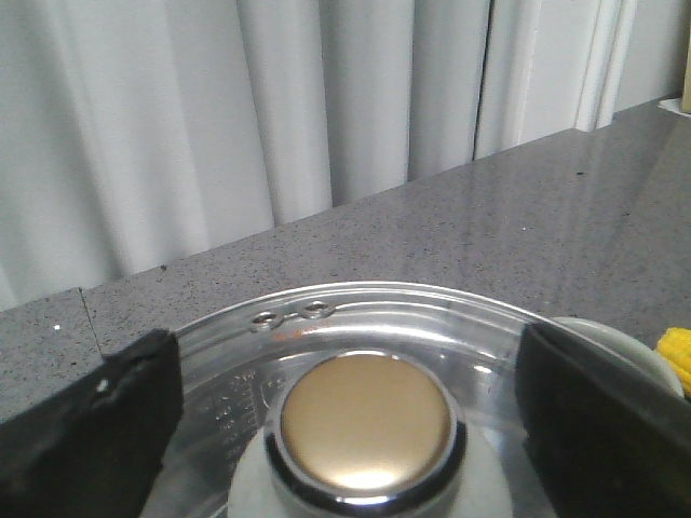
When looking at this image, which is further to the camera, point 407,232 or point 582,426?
point 407,232

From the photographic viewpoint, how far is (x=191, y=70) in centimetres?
43.9

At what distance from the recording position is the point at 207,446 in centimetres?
21.2

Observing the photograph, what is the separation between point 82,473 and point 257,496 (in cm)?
5.5

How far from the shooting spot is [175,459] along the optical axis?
0.673 feet

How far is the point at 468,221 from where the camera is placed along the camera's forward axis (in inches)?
22.26

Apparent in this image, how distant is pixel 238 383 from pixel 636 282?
39.3 centimetres

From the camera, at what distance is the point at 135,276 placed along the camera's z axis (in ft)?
1.613

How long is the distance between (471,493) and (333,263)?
39.3 cm

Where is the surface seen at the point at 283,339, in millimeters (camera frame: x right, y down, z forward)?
(-26, 42, 218)

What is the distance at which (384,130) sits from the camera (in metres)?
0.615

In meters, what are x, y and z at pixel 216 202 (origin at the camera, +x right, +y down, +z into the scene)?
(-0.126, -0.034, 0.516)

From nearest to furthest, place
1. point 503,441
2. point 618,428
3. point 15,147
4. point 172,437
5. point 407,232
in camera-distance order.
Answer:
point 618,428, point 172,437, point 503,441, point 15,147, point 407,232

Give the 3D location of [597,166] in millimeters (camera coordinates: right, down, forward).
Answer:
(314, -88, 670)

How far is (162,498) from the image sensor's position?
0.203 meters

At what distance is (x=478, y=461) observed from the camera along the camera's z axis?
123 millimetres

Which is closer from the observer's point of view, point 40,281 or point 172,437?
point 172,437

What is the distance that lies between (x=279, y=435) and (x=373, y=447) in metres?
0.019

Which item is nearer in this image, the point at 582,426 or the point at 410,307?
the point at 582,426

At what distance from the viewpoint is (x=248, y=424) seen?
21.8 cm

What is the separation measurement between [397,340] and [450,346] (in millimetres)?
22

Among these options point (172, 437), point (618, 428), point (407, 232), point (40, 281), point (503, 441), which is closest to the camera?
point (618, 428)

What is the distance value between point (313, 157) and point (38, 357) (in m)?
0.309
